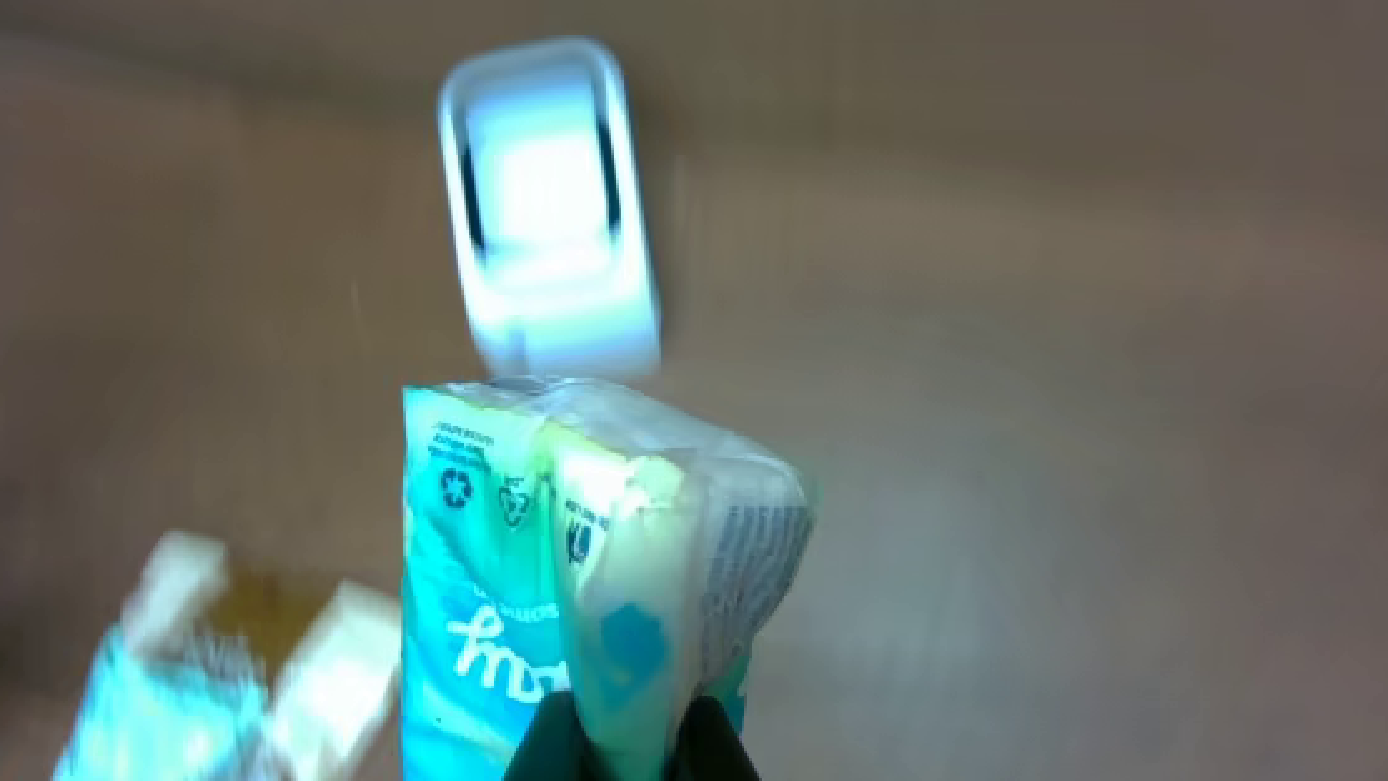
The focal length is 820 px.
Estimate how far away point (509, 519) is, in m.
0.101
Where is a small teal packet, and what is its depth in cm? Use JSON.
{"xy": [519, 619], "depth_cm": 10.3}
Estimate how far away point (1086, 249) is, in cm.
41.7
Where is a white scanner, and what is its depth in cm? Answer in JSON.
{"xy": [549, 209], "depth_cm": 38.8}
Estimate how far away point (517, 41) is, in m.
0.428
